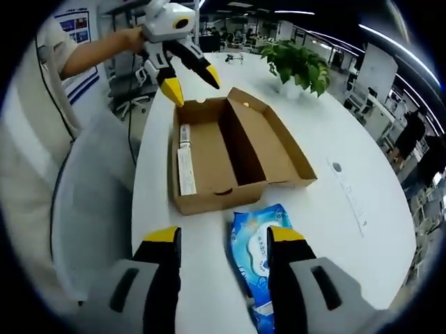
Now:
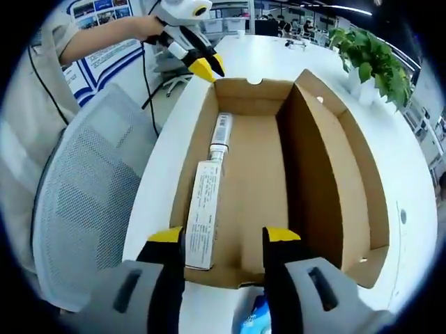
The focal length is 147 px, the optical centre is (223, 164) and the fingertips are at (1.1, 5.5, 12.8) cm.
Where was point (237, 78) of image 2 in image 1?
[189, 100]
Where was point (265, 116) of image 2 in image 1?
[211, 122]
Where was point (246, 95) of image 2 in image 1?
[196, 110]
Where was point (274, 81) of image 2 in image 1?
[214, 99]
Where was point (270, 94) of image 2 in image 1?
[211, 108]
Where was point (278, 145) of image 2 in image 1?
[221, 138]
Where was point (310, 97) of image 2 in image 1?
[238, 104]
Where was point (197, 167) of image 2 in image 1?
[177, 151]
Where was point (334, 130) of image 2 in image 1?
[258, 123]
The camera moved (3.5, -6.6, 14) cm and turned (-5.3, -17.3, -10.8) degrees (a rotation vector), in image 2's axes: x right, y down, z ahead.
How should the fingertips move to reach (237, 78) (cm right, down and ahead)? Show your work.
Same point in image 1: (189, 100)
Lens distortion: too large to triangulate
Estimated depth: about 23.2 cm
Right of the camera: about 2.5 cm
Down from the camera: about -15.4 cm
Offset = (right, down, depth) - fingertips = (2.5, -15.4, 23.2) - (1.1, 5.5, 12.8) = (1.4, -20.9, 10.4) cm
Between the fingers? no
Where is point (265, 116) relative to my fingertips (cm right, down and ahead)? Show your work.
Same point in image 1: (211, 122)
Lens distortion: small
With the camera's turn undone = (211, 122) rotated by (5.3, 17.3, 10.8) degrees = (266, 108)
Parallax in y = 108 - 116 = -8 px, too small to triangulate
Estimated depth: about 29.0 cm
Right of the camera: about 8.9 cm
Down from the camera: about -10.1 cm
Offset = (right, down, depth) - fingertips = (8.9, -10.1, 29.0) - (1.1, 5.5, 12.8) = (7.8, -15.6, 16.2) cm
Between the fingers? no
